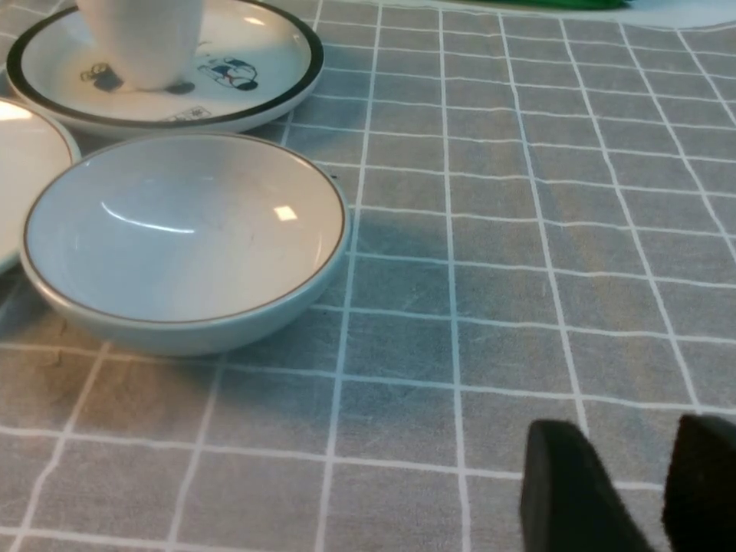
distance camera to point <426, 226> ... 34 cm
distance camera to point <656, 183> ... 38 cm
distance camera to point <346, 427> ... 25 cm
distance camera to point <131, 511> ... 22 cm
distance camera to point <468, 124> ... 42 cm
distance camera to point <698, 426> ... 10 cm
